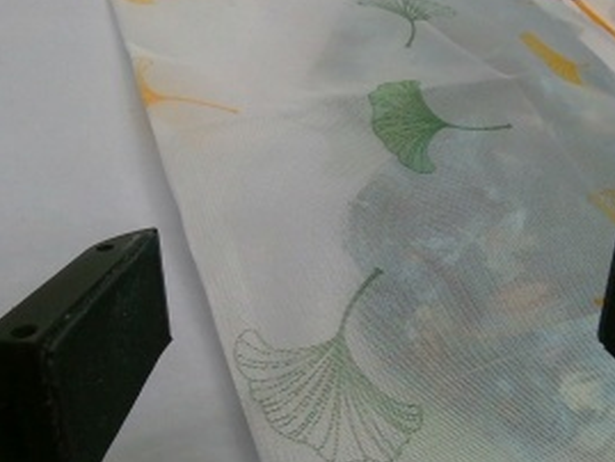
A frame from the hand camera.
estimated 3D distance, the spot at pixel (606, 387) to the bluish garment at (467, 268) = 57 mm
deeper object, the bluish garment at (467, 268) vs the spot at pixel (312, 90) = the spot at pixel (312, 90)
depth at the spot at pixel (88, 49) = 214 mm
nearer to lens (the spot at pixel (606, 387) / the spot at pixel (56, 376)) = the spot at pixel (56, 376)
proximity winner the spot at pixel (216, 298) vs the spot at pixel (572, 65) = the spot at pixel (216, 298)
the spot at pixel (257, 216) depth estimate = 169 mm
